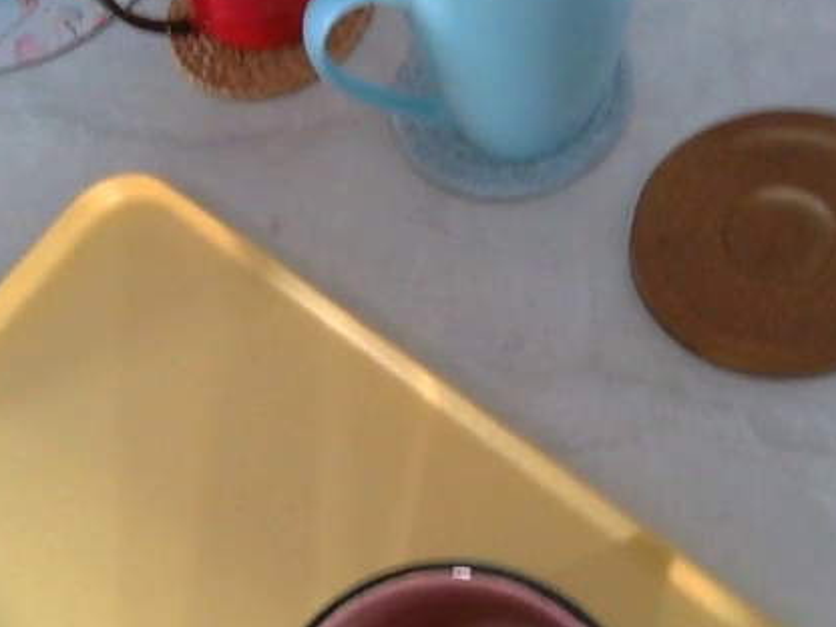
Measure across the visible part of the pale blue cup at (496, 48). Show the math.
True size: about 11.5 cm
Edges: (306, 48), (623, 48)
Size in the image = 623 - 306 = 317 px
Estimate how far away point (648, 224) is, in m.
0.30
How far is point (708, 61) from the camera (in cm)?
33.0
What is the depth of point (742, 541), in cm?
27.1
